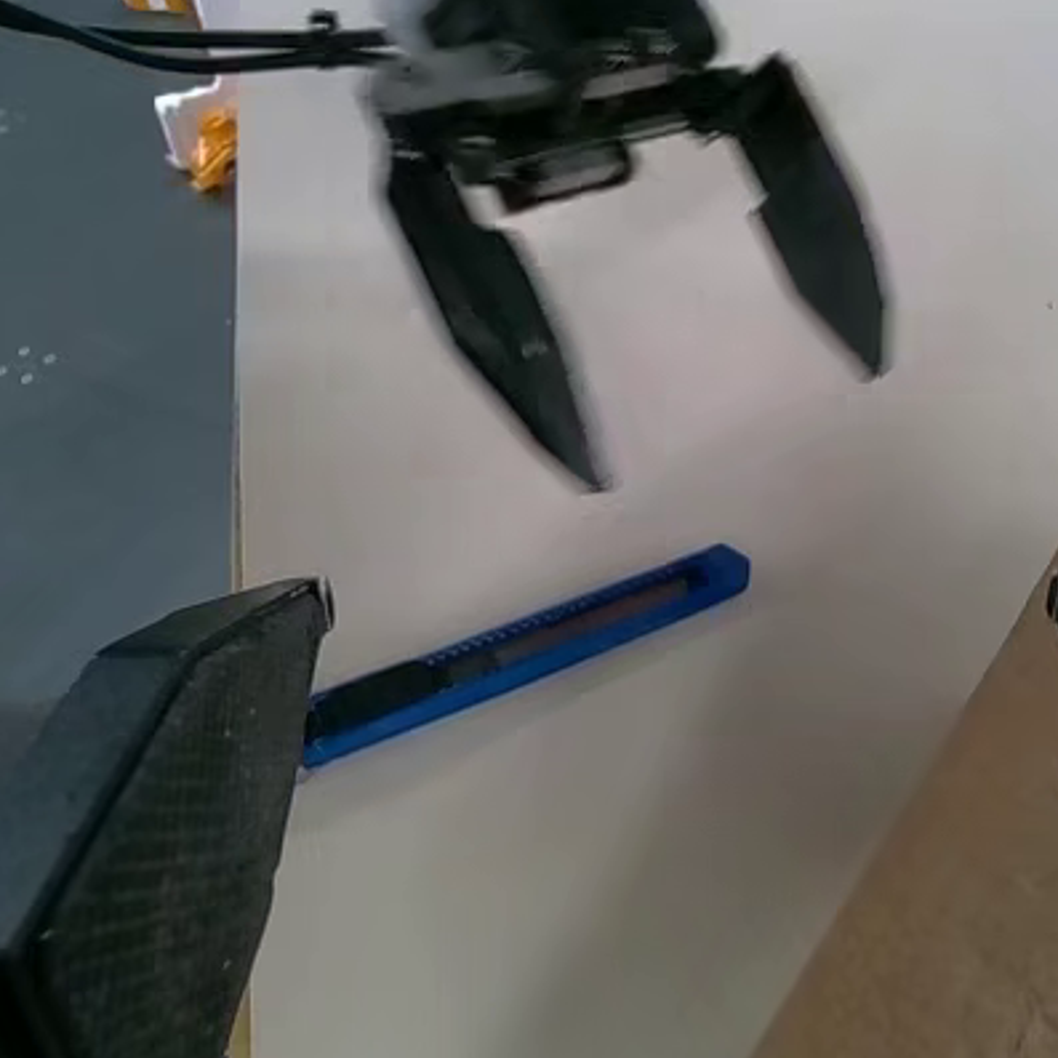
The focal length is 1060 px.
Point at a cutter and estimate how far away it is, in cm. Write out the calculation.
Pixel: (526, 651)
Endpoints: (510, 622), (534, 681)
Size in the image = √((534 − 510)² + (681 − 622)²) = 64 px
Actual size ≈ 1.5 cm
Distance from the camera = focal length × actual size ÷ size in the image = 1060 × 1.5 ÷ 64 = 24.8 cm
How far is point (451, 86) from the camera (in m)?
0.202
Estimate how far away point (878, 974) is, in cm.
14.7
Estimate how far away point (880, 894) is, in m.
0.155
